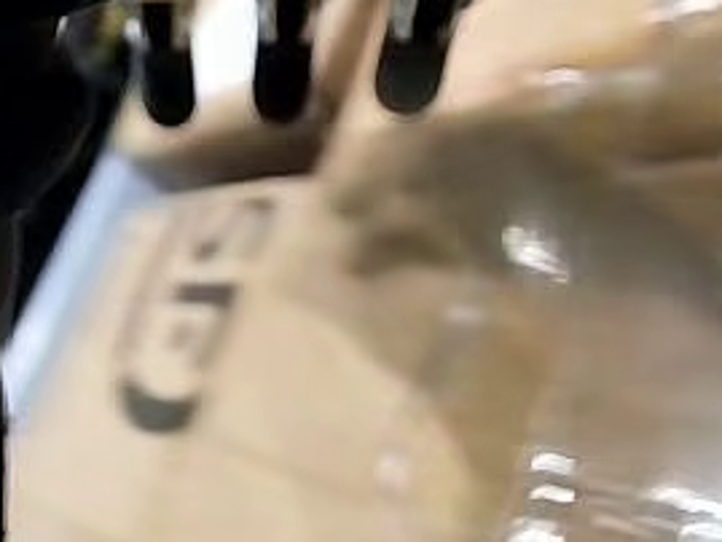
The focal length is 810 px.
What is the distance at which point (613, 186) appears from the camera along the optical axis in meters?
0.14

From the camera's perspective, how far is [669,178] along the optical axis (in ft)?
0.43

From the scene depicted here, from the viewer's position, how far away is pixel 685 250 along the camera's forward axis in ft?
0.41

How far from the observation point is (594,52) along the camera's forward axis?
145 mm

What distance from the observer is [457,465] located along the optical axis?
135 mm

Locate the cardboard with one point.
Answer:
(634, 326)

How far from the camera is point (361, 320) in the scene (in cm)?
15.8

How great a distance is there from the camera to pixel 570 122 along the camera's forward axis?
5.67 inches

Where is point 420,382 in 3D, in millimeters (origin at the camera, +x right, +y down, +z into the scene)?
(9, 19, 145)

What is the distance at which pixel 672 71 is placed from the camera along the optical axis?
0.14 m
